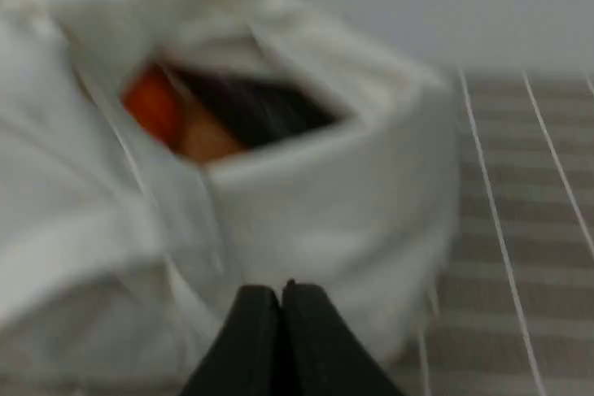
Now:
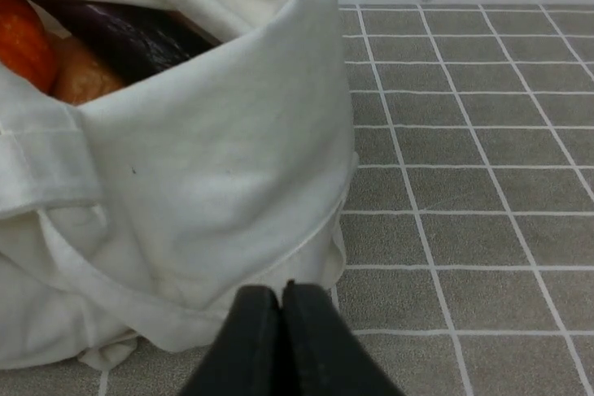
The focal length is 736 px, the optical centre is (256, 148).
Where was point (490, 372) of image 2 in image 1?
out of view
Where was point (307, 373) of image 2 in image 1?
on the gripper
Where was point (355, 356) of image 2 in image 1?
on the gripper
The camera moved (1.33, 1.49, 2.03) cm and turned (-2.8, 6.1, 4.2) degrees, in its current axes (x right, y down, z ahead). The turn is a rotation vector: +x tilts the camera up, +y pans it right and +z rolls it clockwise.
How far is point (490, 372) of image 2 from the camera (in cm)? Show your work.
In image 1: out of view, so can't triangulate
Estimated depth ≈ 30.3 cm
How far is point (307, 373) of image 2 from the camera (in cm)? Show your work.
In image 1: it moves with the camera, so can't triangulate
Estimated depth ≈ 8.7 cm
